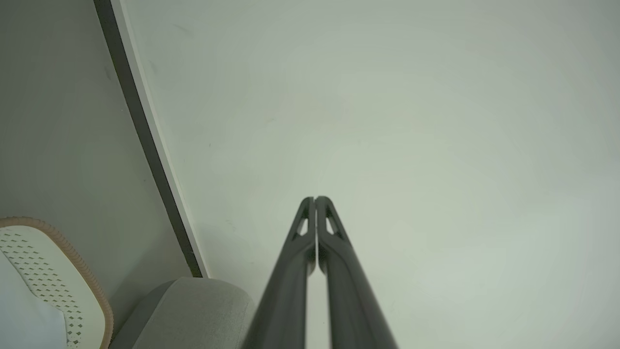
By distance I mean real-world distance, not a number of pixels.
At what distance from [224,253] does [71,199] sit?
51.2 cm

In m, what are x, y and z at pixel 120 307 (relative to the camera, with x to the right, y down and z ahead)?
(-0.505, 0.328, 0.602)

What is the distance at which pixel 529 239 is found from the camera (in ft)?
2.615

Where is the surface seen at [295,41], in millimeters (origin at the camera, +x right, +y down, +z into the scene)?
(-36, -323, 533)

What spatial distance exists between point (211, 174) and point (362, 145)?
1.492 ft

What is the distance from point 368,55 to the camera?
54.3 centimetres

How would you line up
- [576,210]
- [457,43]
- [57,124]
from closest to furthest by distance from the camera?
[57,124], [457,43], [576,210]

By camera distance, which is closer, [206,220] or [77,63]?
[77,63]

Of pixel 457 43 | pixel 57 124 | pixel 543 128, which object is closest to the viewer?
pixel 57 124

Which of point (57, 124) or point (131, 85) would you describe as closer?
point (57, 124)

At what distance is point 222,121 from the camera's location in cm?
63.3

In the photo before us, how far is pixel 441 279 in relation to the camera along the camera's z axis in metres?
0.921

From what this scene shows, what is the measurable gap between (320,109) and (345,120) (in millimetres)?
71

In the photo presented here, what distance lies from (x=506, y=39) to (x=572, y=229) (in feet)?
2.326

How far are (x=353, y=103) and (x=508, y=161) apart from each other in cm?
47.4

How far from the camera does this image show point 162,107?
0.618 meters

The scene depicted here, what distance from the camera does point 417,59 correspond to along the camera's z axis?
21.36 inches

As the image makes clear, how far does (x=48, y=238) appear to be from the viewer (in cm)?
29.6

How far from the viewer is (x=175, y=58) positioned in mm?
557

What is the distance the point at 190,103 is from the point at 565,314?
1736 millimetres

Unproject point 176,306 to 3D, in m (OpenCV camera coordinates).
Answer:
(-0.347, 0.314, 0.594)

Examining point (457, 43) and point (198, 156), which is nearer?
point (457, 43)

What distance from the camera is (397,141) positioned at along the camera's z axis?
2.122ft
